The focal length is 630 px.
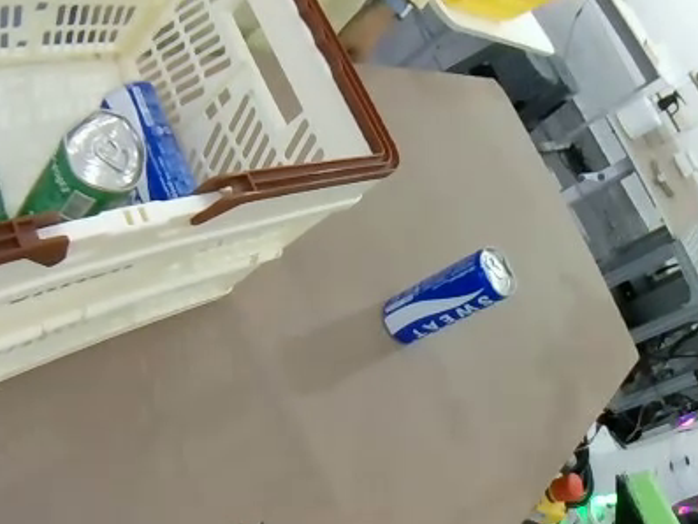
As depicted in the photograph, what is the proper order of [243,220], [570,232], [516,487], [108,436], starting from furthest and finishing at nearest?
[570,232] > [516,487] > [108,436] > [243,220]

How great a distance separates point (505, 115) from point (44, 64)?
2.791 feet

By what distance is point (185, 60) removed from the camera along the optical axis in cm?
49.5

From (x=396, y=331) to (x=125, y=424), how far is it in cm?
30.6

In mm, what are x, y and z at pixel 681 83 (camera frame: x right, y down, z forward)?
(1614, -939, 2788)

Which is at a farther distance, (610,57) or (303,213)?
(610,57)

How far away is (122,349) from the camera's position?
437 mm

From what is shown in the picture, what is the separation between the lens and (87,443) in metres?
0.388

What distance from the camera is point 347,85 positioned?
404mm

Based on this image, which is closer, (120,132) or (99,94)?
(120,132)

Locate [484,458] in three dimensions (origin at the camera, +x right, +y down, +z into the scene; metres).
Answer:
(0.146, 0.213, 0.657)

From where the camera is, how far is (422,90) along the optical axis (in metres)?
0.932

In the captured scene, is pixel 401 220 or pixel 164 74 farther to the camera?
pixel 401 220

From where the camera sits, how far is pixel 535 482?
2.296 ft

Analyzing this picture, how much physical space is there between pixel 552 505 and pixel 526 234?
41.8cm

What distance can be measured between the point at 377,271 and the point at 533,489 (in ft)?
1.053

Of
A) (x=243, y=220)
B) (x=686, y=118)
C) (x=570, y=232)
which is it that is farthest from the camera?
(x=686, y=118)

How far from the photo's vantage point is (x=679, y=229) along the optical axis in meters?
2.496

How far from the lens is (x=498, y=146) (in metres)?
1.035

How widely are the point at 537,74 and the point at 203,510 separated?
10.667ft

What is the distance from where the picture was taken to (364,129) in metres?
0.399

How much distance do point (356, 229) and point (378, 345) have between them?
13.1 cm

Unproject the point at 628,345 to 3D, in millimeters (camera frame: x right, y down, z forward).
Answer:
(515, 147, 1084)
